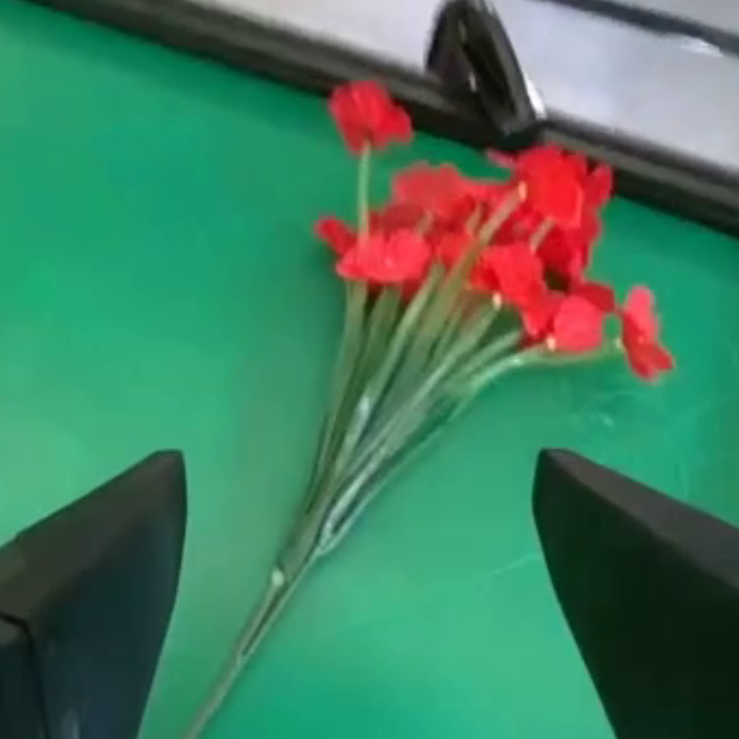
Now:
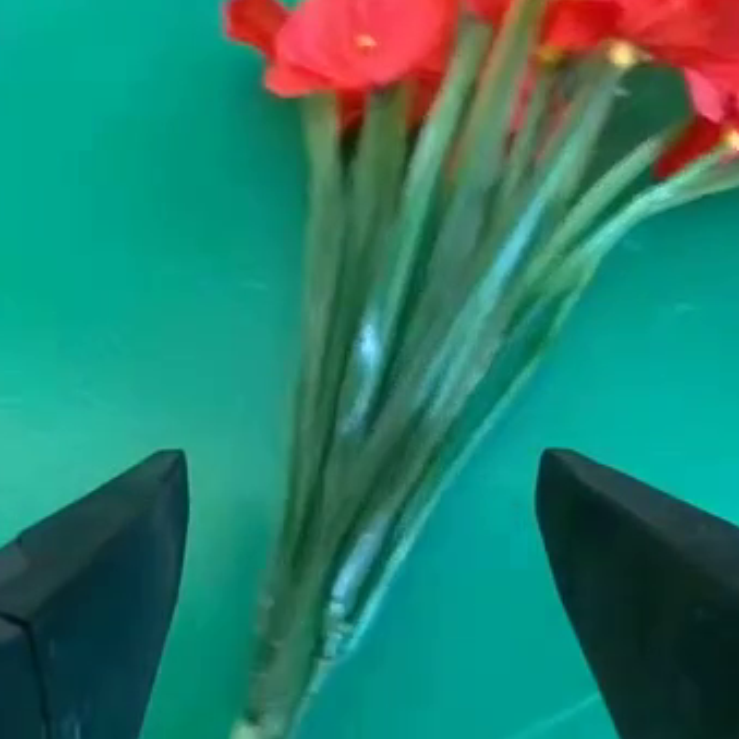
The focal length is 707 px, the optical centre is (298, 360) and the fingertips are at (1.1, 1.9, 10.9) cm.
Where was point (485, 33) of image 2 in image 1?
[442, 270]
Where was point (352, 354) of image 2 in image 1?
[356, 401]
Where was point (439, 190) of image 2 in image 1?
[409, 338]
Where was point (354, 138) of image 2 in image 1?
[373, 304]
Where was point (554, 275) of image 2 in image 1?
[457, 389]
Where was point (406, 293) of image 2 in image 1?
[386, 384]
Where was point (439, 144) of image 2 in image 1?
[414, 317]
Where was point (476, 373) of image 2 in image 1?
[410, 428]
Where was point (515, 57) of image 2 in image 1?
[456, 285]
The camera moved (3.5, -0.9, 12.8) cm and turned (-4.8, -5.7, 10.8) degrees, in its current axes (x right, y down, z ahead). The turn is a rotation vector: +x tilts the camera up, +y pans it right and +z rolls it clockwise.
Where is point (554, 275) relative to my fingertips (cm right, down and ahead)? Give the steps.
Match in image 1: (457, 389)
Lens distortion: small, but the shift is too small to rely on once the turn is undone
Estimated depth ≈ 14.3 cm
Right of the camera = (x − centre x) × depth ÷ focal length = (554 − 298) × 14.3 ÷ 707 = 5.2 cm
Down from the camera = (y − centre y) × depth ÷ focal length = (275 − 360) × 14.3 ÷ 707 = -1.7 cm
Offset = (right, down, depth) − fingertips = (5.2, -1.7, 14.3) − (1.1, 1.9, 10.9) = (4.1, -3.6, 3.4) cm
Is that point where the fingertips would close? no
